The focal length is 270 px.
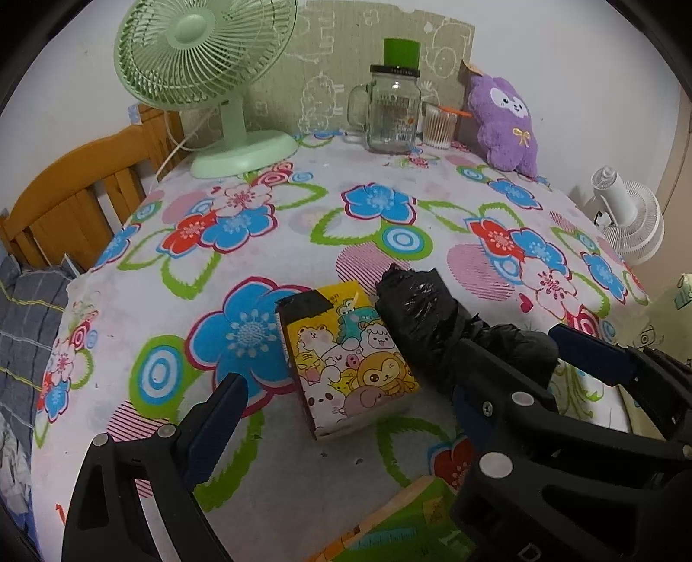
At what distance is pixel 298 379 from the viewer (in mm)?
114

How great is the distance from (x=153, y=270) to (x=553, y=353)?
0.924 ft

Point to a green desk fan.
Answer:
(203, 77)

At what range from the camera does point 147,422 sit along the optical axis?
10.8 cm

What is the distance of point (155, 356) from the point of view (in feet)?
0.444

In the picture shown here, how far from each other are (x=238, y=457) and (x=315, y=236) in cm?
16.9

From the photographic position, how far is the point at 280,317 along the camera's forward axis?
0.132 meters

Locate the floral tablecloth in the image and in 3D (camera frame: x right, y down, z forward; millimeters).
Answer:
[303,241], at (-36, -48, 207)

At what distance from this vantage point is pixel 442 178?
0.302 meters

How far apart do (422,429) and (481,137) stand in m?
0.469

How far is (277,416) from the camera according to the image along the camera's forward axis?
12.1 centimetres

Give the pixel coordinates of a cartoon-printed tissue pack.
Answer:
(350, 355)

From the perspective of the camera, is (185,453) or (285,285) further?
(285,285)

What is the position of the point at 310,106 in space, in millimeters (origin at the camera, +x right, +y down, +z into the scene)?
(-69, -358, 388)

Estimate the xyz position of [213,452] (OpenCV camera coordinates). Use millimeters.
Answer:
(-48, 53, 74)

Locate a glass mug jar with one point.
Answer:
(394, 108)

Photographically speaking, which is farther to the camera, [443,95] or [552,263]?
[443,95]

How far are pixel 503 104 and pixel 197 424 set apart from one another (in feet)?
1.826

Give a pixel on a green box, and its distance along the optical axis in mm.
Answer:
(411, 522), 73 mm

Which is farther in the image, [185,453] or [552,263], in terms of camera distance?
[552,263]

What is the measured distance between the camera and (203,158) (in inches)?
12.24

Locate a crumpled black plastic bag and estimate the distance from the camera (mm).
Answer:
(432, 320), 126 mm

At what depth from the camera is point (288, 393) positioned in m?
0.129
